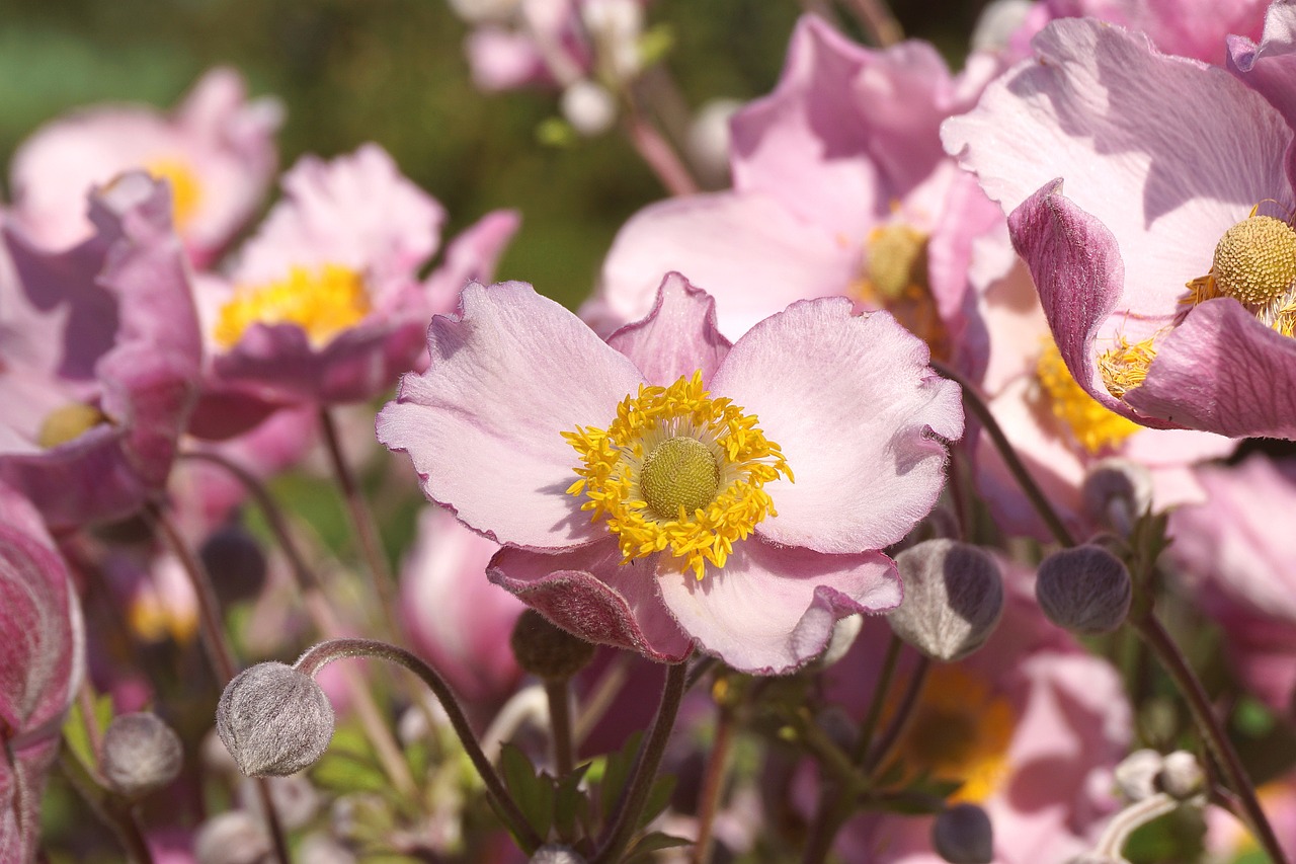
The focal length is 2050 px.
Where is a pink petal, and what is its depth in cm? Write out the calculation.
Pixel: (507, 412)
Endpoints: (499, 540), (517, 283)
Apparent span = sqrt((517 - 499)**2 + (540 - 283)**2) = 258 px
True span ~ 2.7 cm
Depth = focal length * true span / apparent span = 2050 * 2.7 / 258 = 21.5 cm
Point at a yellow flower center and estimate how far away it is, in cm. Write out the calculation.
Pixel: (676, 474)
Endpoints: (581, 461), (791, 479)
Apparent span = sqrt((791 - 581)**2 + (479 - 461)**2) = 211 px
True span ~ 2.3 cm
Depth = focal length * true span / apparent span = 2050 * 2.3 / 211 = 22.3 cm
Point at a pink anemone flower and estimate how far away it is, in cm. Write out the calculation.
Pixel: (683, 466)
Endpoints: (378, 424), (932, 497)
Apparent span = sqrt((932 - 378)**2 + (497 - 424)**2) = 559 px
True span ~ 6.0 cm
Depth = focal length * true span / apparent span = 2050 * 6.0 / 559 = 22.0 cm
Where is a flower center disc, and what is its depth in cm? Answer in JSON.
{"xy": [679, 477], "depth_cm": 22.6}
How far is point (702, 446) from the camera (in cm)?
22.9
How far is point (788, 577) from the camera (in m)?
0.221
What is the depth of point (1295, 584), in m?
0.295
